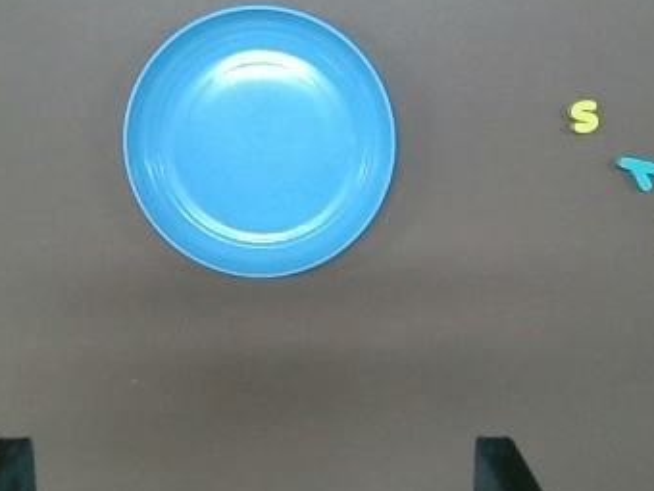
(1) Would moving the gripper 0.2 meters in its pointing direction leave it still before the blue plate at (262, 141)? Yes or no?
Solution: Yes.
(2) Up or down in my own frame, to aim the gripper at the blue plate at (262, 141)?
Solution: Up.
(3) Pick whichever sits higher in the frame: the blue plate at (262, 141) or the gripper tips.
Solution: The blue plate at (262, 141).
